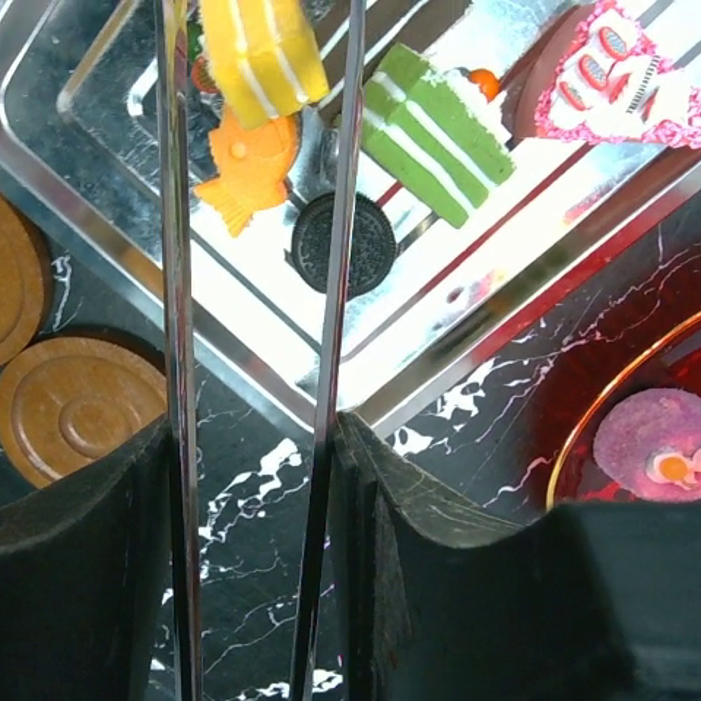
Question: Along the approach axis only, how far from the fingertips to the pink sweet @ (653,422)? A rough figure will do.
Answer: Looks like 6 cm.

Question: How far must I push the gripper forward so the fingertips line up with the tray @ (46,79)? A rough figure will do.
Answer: Approximately 16 cm.

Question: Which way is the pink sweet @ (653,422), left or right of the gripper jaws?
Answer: Should be right.

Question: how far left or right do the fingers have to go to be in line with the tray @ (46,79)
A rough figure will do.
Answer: Approximately 9 cm left.

